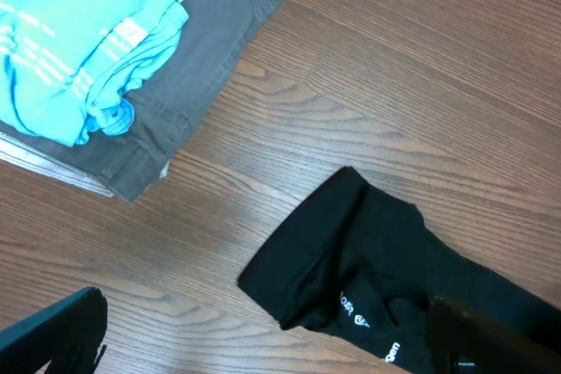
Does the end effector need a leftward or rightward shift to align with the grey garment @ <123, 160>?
left

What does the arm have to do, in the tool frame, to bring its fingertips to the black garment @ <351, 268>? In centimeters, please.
right by 10.0 cm; down by 19.2 cm; forward by 25.0 cm

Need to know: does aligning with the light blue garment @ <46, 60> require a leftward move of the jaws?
yep

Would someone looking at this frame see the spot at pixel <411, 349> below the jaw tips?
yep

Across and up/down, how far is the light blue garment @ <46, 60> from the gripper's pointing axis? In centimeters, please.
left by 18.4 cm; up by 4.5 cm

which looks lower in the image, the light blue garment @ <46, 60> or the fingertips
the fingertips

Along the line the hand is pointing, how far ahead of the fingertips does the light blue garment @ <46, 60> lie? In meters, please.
0.224 m

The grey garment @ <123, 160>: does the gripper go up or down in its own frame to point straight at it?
down

